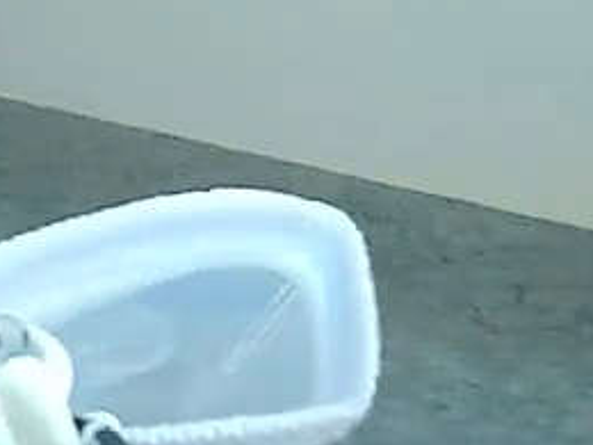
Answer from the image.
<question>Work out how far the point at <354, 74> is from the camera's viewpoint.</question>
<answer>around 49.4 cm</answer>
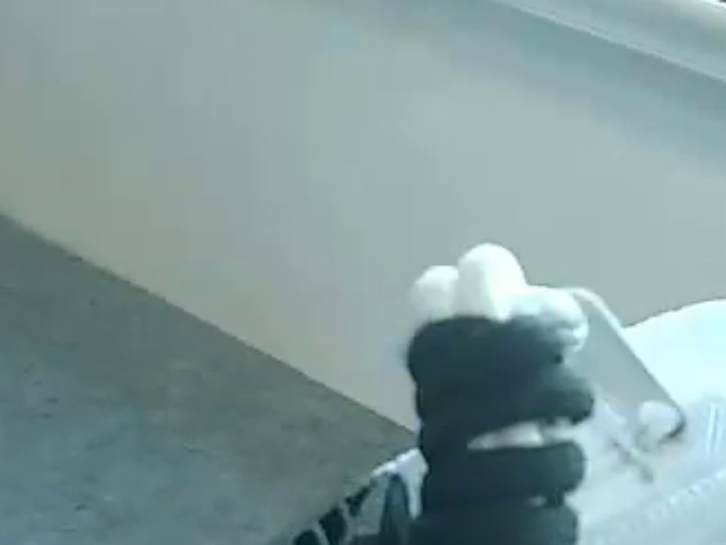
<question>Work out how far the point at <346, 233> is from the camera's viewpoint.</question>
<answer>around 55.5 cm</answer>
